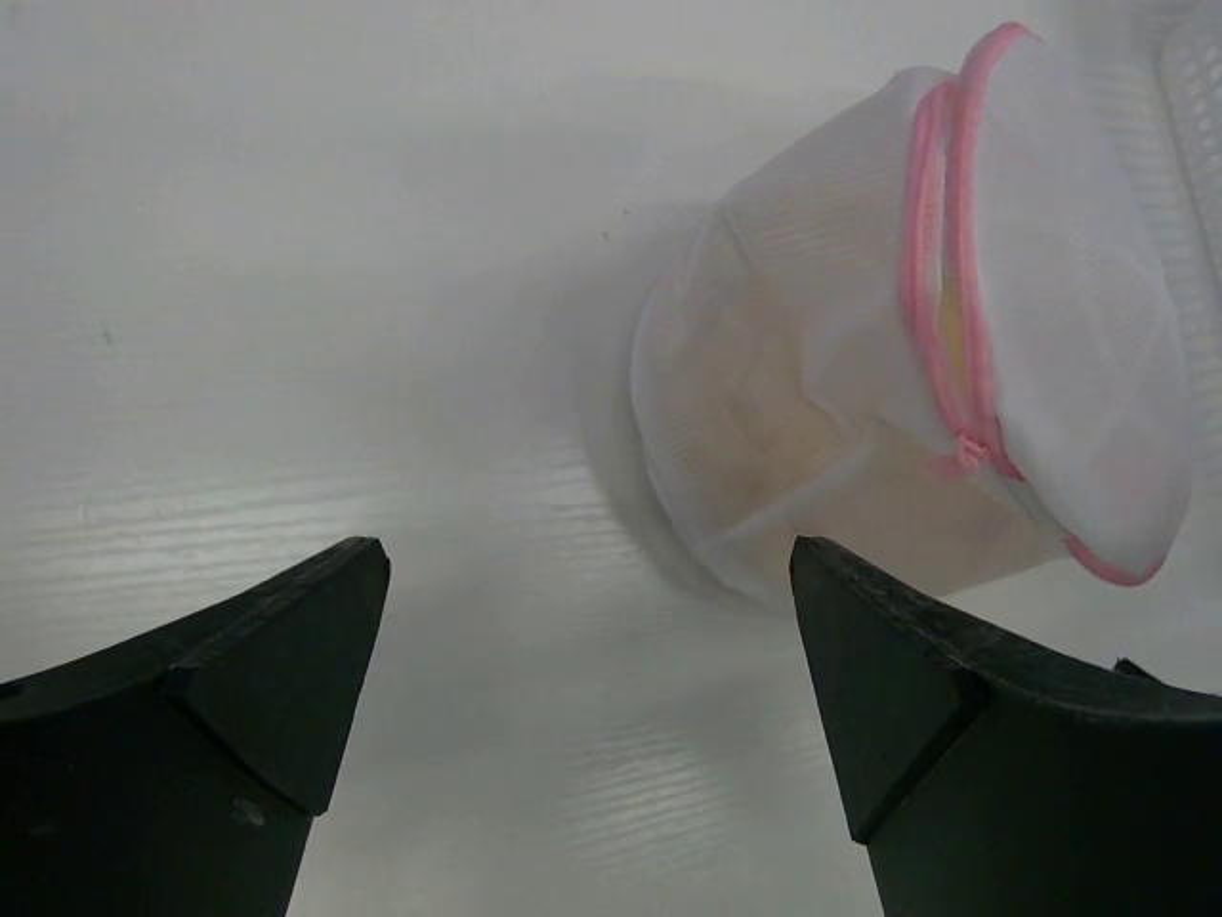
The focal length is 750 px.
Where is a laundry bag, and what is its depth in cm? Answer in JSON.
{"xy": [898, 362], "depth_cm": 19.1}
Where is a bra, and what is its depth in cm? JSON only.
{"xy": [783, 411], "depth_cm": 23.9}
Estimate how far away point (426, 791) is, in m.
0.259
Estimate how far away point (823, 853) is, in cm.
30.0
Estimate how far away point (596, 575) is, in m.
0.286
